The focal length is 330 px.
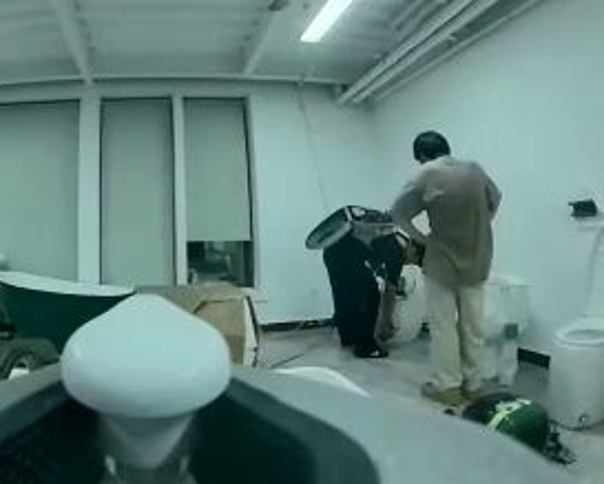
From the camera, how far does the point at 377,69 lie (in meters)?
3.21

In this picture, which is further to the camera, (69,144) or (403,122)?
(403,122)

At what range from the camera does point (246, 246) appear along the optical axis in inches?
144.13

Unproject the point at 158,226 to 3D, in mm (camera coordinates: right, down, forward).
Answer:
(-1446, -142, 3236)

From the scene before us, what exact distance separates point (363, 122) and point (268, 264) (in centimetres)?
205.8

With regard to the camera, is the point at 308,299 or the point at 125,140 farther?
the point at 308,299

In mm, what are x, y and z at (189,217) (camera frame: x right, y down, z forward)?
(-1157, -247, 3399)

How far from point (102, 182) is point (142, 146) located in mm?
589

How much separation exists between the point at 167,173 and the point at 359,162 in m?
2.23

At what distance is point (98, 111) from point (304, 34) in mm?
2262

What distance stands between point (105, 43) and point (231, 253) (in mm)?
2575

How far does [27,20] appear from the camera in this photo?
178.9 cm

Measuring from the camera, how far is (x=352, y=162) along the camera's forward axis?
4.06 m

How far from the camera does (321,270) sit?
387.7cm

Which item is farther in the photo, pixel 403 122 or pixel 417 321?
pixel 403 122

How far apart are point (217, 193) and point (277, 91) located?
55.39 inches

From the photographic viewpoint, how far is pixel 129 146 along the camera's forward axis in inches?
122.62

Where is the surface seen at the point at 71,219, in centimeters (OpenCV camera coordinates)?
(-229.5, -18.5, 284.5)

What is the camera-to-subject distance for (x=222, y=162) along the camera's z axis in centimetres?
356.5

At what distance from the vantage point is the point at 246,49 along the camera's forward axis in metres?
3.14

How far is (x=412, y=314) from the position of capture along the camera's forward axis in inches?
127.59
